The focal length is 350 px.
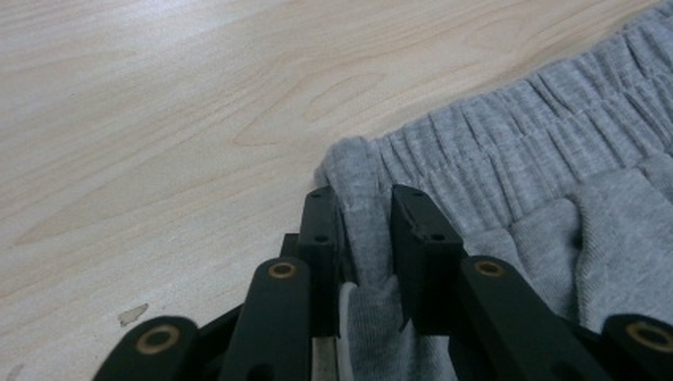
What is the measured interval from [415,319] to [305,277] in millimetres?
29

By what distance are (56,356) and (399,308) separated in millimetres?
100

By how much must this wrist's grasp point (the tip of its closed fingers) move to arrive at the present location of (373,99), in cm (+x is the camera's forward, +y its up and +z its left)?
(2.0, 4.3, -0.5)

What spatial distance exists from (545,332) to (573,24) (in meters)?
0.159

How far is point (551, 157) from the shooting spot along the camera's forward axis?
10.3cm

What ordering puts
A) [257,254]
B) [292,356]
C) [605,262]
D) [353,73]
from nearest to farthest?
[292,356], [605,262], [257,254], [353,73]

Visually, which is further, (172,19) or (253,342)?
(172,19)

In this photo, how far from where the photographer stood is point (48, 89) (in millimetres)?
124

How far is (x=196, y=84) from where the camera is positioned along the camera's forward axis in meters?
0.130

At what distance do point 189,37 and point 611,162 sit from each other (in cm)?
15.4

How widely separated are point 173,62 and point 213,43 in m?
0.017

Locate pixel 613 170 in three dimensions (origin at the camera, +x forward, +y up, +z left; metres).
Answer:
(0.100, 0.006, -0.081)

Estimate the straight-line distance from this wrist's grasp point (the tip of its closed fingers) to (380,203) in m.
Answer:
0.017

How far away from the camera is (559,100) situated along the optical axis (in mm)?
115

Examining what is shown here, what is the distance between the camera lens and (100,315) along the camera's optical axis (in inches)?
4.10

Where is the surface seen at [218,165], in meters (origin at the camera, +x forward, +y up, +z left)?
(0.121, 0.009, 0.042)

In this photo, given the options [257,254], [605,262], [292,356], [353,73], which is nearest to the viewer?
[292,356]

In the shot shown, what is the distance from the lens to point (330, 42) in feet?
0.460

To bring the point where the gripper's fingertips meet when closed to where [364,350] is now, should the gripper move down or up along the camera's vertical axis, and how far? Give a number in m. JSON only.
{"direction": "down", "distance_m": 0.032}

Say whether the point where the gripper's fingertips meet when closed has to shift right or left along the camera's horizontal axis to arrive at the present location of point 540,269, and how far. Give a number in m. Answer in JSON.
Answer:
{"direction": "right", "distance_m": 0.044}

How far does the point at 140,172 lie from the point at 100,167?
1.4 centimetres

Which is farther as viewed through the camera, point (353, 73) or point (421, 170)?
point (353, 73)

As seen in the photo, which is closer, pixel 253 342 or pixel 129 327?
pixel 253 342

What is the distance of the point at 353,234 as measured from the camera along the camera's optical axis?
0.303 ft

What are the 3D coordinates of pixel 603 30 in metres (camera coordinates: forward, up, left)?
(0.154, 0.072, -0.121)

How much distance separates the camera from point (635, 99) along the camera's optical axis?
0.112 metres

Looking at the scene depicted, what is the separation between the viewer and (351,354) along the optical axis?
84 millimetres
